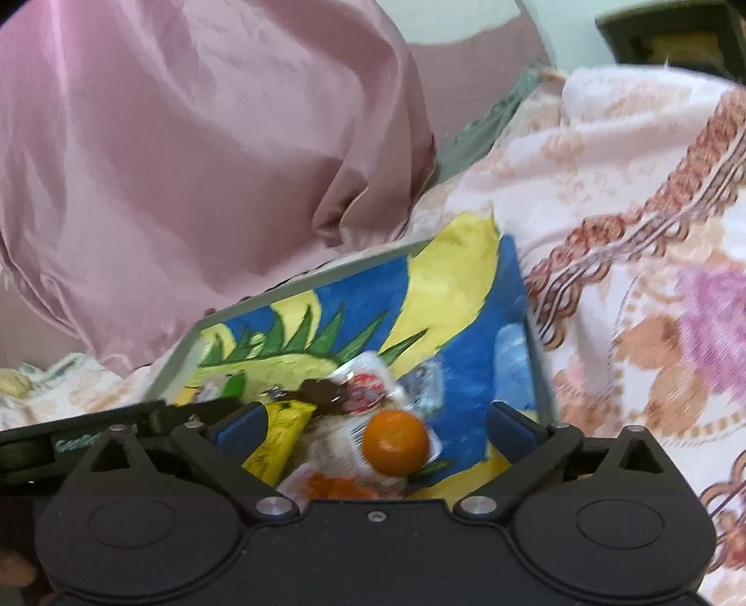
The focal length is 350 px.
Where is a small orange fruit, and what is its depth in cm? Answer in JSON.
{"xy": [395, 438], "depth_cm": 15.9}
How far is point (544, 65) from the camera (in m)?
0.50
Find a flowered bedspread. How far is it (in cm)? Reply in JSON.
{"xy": [615, 179], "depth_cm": 20.9}
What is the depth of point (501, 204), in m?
0.26
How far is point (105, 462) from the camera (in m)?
0.06
